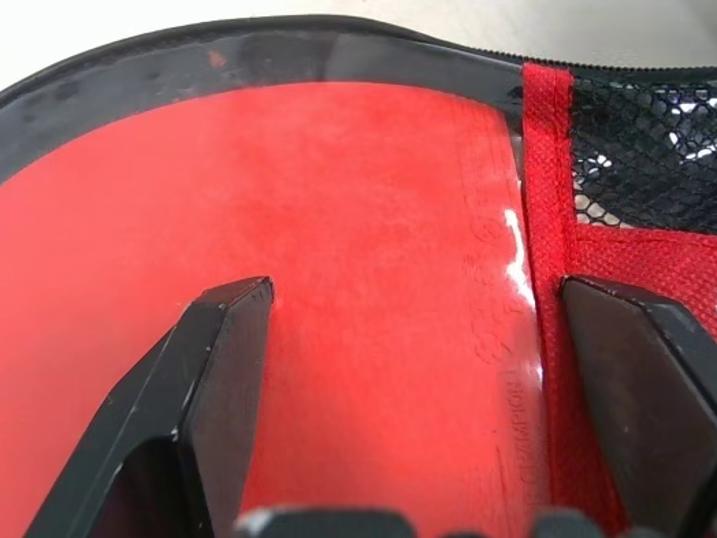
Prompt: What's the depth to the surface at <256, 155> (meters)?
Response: Approx. 0.128 m.

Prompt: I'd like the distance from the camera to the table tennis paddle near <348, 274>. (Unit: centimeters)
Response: Approx. 11.2 cm.

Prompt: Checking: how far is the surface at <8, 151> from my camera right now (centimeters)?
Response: Approx. 13.5 cm.

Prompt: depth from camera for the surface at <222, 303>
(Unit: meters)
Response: Approx. 0.082 m.

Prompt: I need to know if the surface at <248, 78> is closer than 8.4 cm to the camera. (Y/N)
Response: N.

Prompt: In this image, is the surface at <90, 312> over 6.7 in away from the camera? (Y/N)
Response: N.

